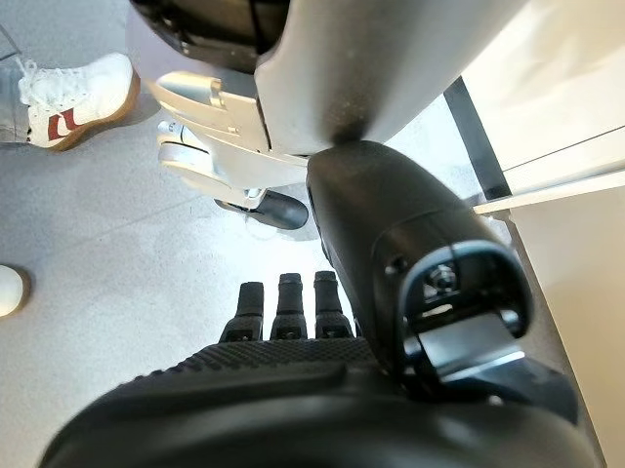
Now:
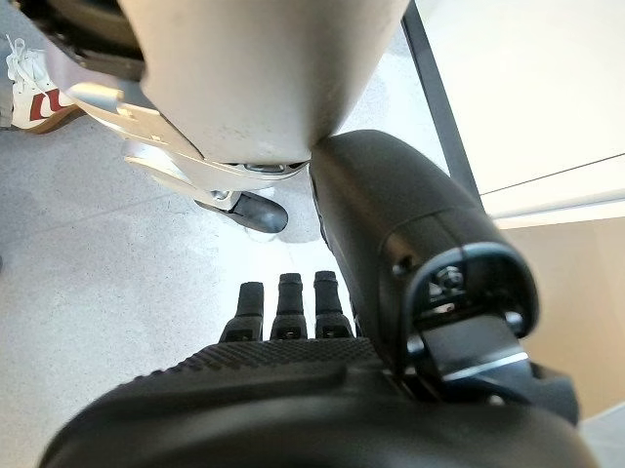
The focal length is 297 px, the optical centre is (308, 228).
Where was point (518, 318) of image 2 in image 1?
on the gripper
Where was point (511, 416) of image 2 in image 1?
on the gripper
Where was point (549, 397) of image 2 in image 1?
on the gripper
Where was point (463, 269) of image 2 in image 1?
on the gripper
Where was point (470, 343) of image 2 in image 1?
on the gripper
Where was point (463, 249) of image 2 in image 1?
on the gripper
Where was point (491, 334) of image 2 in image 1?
on the gripper
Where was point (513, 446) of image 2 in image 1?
on the gripper
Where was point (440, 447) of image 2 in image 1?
on the gripper
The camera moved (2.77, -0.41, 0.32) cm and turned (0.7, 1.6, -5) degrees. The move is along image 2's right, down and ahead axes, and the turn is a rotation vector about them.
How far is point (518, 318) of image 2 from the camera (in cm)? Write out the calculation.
In image 1: it moves with the camera, so can't triangulate
Depth ≈ 5.1 cm
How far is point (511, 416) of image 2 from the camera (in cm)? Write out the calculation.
In image 1: it moves with the camera, so can't triangulate
Depth ≈ 4.4 cm
